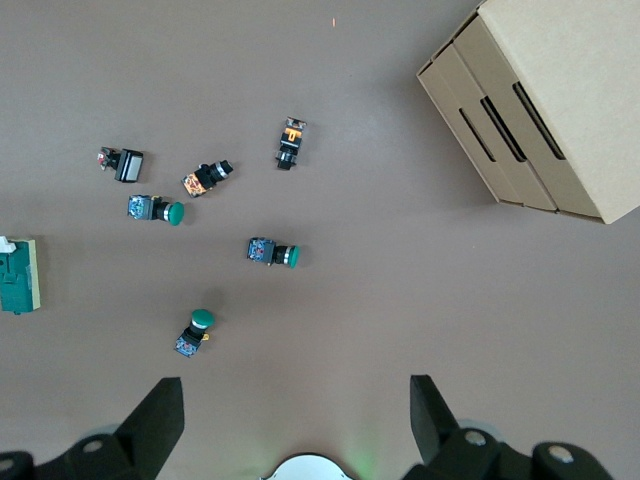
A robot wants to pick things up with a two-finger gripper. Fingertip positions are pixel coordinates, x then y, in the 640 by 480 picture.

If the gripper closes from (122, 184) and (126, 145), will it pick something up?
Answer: Yes

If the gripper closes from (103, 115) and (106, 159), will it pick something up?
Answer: No

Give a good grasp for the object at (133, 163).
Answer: [[122, 145], [122, 187]]

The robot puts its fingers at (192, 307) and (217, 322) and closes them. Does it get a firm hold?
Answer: Yes

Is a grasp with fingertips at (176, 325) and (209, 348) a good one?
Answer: Yes

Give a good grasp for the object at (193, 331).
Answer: [[182, 322], [213, 338]]

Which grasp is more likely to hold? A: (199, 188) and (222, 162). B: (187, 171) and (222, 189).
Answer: B

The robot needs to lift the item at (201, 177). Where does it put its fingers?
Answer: [[199, 161], [221, 190]]

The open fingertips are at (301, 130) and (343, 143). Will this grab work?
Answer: No

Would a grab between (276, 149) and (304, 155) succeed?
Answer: Yes

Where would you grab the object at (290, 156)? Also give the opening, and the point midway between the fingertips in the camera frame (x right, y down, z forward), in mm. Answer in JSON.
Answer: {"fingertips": [[275, 141], [306, 149]], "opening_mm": 50, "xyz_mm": [-48, -149, 600]}

